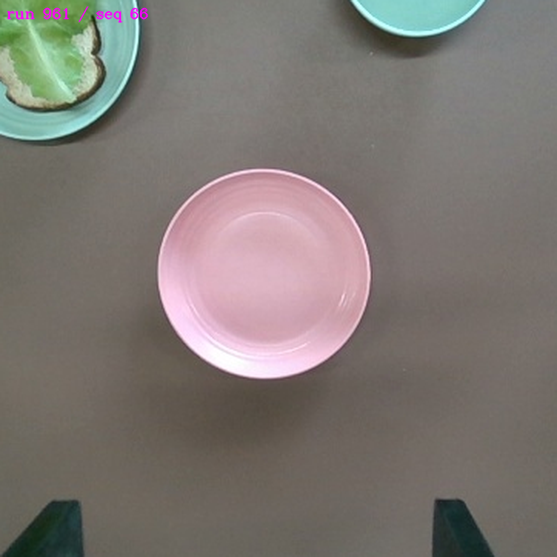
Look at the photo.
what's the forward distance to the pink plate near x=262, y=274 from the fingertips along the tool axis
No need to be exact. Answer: 42 centimeters
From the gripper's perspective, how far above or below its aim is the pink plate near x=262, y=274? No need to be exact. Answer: up 4 centimeters
